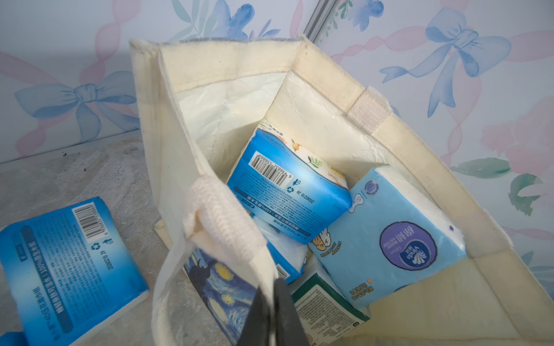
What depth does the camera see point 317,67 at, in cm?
19.5 centimeters from the camera.
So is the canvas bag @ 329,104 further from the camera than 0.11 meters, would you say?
yep
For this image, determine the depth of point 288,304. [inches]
2.9 inches or so.
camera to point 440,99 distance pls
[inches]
Around 16.7 inches.
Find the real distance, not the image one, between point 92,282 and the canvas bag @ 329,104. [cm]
30.9 centimeters
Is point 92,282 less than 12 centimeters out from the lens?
nope
